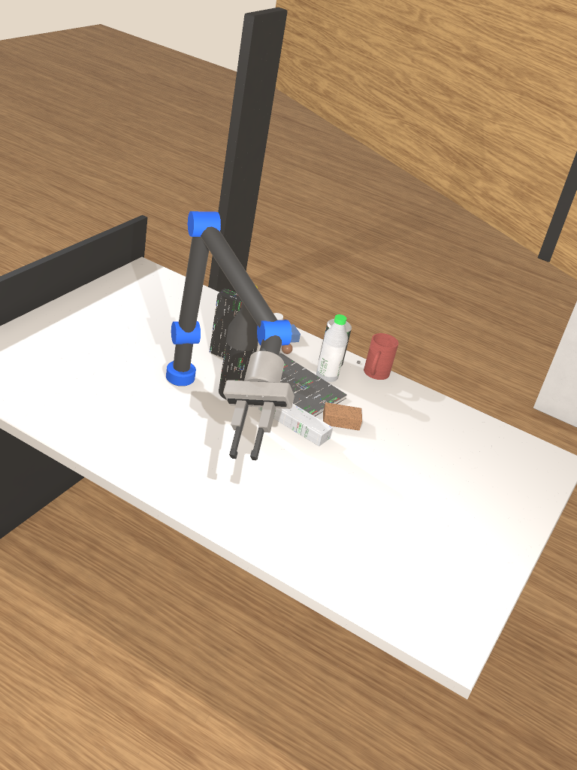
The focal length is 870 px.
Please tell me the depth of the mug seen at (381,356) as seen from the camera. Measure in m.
2.29 metres
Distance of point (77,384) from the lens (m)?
2.09 metres
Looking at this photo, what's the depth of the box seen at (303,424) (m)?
2.06 metres
